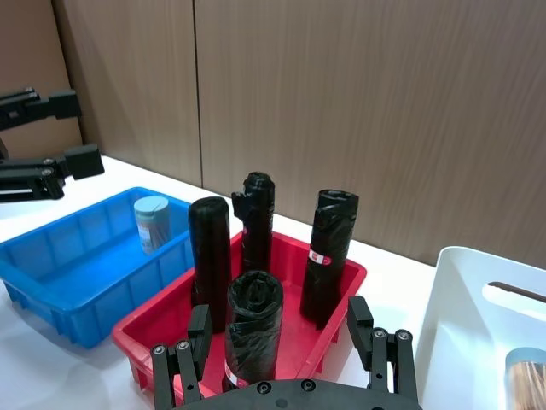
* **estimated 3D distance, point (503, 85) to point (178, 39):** 52.4 centimetres
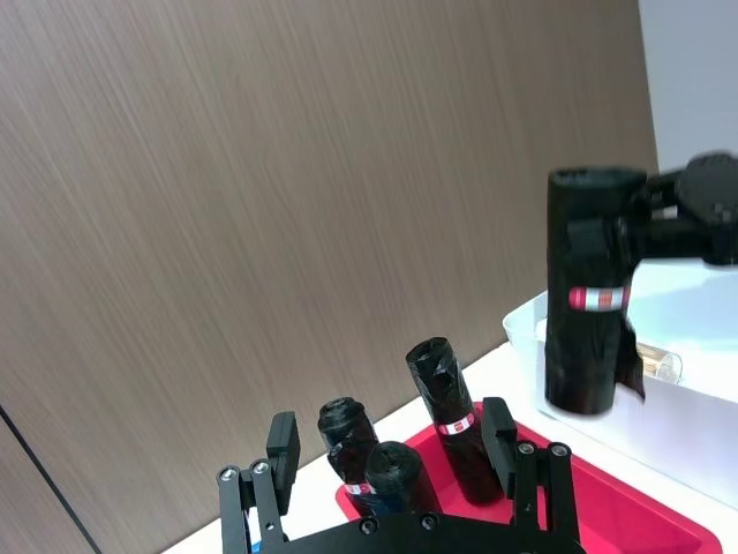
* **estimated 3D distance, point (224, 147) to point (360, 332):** 27.6 centimetres
